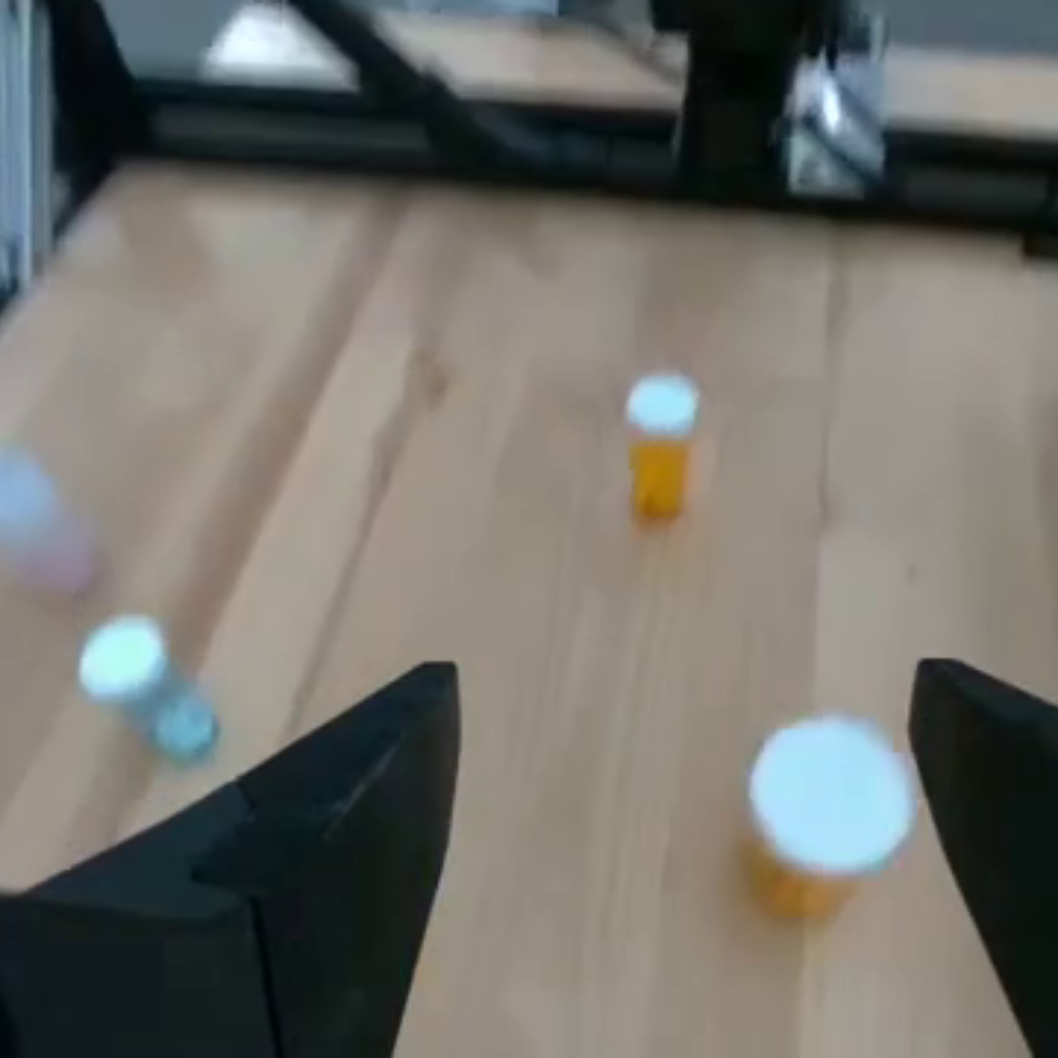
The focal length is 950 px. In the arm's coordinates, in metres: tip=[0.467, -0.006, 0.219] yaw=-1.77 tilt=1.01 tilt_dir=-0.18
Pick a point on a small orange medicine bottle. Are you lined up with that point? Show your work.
Small orange medicine bottle: pixel (662, 401)
Spot straight below the gripper: (643, 1043)
Offset right in the image ~ 0.011 m
Offset up in the image ~ 0.206 m
Image right, in the arm's axes = (cos(yaw), sin(yaw)) = (cos(-1.77), sin(-1.77)) = (-0.198, -0.980)
Image up, in the arm's axes = (-sin(yaw), cos(yaw)) = (0.980, -0.198)
Move = offset right * image right + offset up * image up = 0.011 * (-0.198, -0.980) + 0.206 * (0.980, -0.198) = (0.200, -0.052) m
New position = tip + move = (0.467, -0.006) + (0.200, -0.052) = (0.667, -0.058) m
Length of the move = sqrt(0.200**2 + (-0.052)**2) = 0.207 m
Lined up (within 0.02 m)? 0.207 >= 0.02, so no
